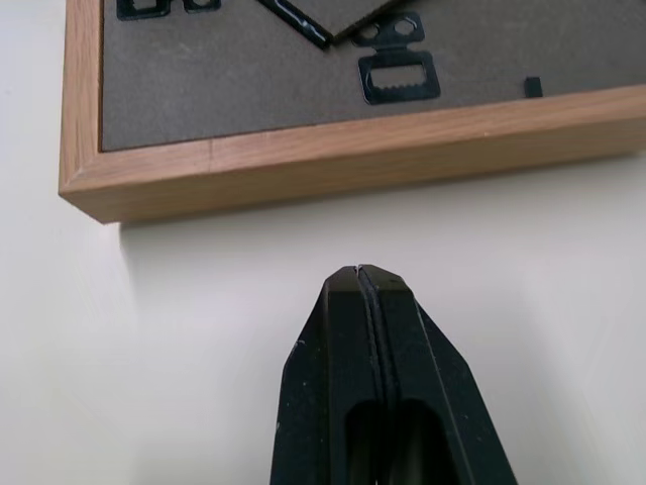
1. Please give distance of the spot at pixel [541, 31] from the spot at pixel [306, 367]. Measure in metres.
0.126 m.
2. How far away does the spot at pixel [287, 78] sit from the point where this was shot? Measure in metres.
0.118 m.
3. Which is at less depth: the spot at pixel [306, 367] or the spot at pixel [541, 31]?
The spot at pixel [306, 367].
4. Compute the depth of the spot at pixel [434, 337] in camera coordinates. Measure in metres.
0.070 m.
5. Please determine how far apart the spot at pixel [434, 337] and the spot at pixel [287, 78] are. Measure in metres.
0.086 m.
6. depth of the spot at pixel [602, 419]
Measure in metres.
0.108 m.
7. Roughly how far is the spot at pixel [401, 123] from the spot at pixel [499, 166] in the actual scene? Measure in metres.
0.038 m.
